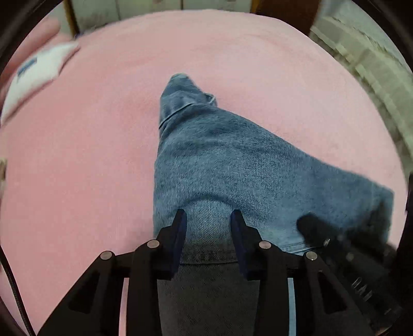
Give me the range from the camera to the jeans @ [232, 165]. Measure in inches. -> 4.5 inches
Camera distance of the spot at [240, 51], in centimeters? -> 26.9 centimeters
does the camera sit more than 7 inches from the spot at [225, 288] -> nope
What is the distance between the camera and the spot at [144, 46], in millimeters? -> 289 millimeters
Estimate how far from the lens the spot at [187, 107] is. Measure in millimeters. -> 127 millimeters
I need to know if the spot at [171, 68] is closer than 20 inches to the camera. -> yep
